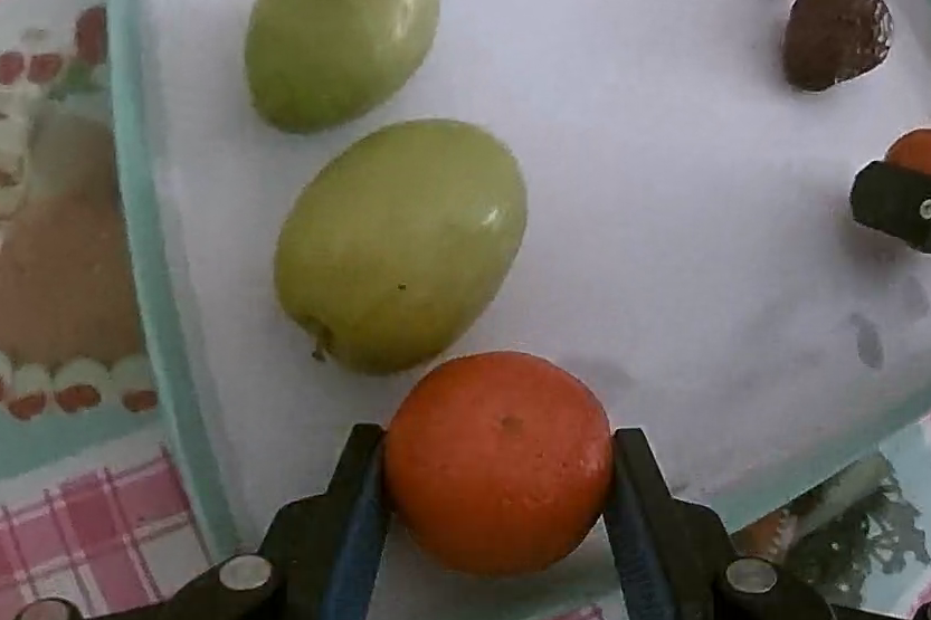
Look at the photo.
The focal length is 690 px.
- To have a horizontal scan of the image reach the orange at (499, 452) only after the dark brown fruit at (841, 24), should it begin at the left or right edge? Format: JSON
- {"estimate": "right"}
- Moving rightward in the image from the orange at (499, 452), is the gripper heading away from or toward the dark brown fruit at (841, 24)? Format: JSON
- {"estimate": "toward"}
